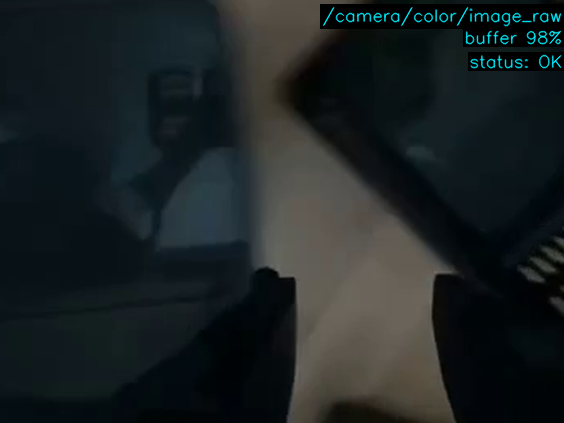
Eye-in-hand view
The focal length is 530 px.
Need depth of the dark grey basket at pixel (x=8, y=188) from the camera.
Roughly 22.5 cm.
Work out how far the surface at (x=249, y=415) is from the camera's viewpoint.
Roughly 6.5 cm.
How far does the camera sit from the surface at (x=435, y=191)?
Roughly 24.1 cm.
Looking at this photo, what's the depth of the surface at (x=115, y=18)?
Roughly 21.4 cm.
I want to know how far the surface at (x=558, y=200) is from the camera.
Roughly 24.6 cm.
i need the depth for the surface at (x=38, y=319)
Roughly 22.9 cm.
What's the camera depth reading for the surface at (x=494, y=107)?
Roughly 23.2 cm.
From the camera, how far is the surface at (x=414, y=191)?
Roughly 21.6 cm.
